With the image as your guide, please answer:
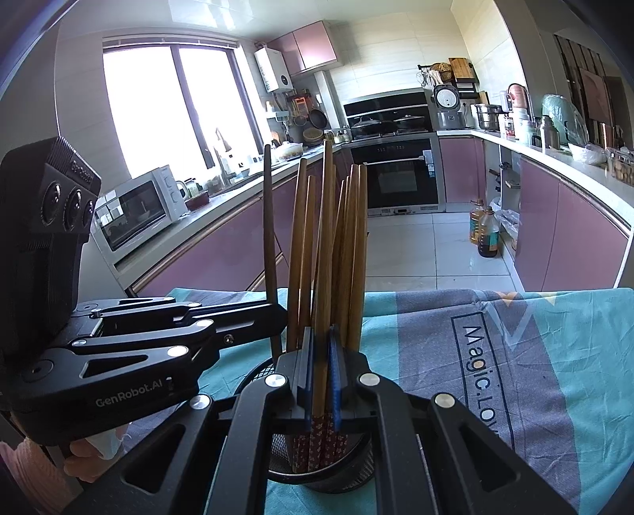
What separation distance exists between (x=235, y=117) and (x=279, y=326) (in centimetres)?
230.0

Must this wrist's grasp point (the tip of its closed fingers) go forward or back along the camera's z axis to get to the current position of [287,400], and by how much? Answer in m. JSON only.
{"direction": "back", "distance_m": 0.057}

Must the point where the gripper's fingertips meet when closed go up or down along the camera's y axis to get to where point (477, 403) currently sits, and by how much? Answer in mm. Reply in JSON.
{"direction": "down", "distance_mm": 75}

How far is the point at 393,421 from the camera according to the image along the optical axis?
0.056 meters

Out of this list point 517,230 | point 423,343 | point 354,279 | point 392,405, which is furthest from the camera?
point 517,230

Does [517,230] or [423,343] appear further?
[517,230]

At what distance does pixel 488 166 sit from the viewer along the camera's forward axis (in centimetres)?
142.0

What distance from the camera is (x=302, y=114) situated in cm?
224.7

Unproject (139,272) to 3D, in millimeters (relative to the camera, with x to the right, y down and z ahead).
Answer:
(-518, -7, 566)

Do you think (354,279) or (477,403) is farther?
(477,403)

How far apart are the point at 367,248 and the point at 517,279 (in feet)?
3.809

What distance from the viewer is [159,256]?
2.050 ft

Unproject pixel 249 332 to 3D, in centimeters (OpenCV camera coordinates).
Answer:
(-3.6, 3.0, 11.9)

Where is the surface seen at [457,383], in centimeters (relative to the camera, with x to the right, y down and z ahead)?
(12.6, 9.9, 18.0)

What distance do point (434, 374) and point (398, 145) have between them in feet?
7.141

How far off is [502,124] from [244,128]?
2150mm

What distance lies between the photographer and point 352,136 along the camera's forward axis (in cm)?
220.5

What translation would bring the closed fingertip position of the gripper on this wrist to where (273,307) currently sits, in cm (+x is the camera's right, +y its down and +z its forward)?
(-2.6, -1.8, 0.2)

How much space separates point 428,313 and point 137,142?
5.393ft

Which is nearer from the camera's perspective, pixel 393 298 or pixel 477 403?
pixel 477 403

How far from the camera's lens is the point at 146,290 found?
0.577m

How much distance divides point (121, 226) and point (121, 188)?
13.8 centimetres

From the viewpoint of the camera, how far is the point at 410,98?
6.021 feet

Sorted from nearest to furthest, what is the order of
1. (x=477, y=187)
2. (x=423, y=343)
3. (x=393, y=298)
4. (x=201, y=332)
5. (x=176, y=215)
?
1. (x=201, y=332)
2. (x=423, y=343)
3. (x=393, y=298)
4. (x=176, y=215)
5. (x=477, y=187)

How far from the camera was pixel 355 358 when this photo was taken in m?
0.095

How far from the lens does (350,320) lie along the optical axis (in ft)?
0.399

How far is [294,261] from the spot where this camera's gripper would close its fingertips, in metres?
0.047
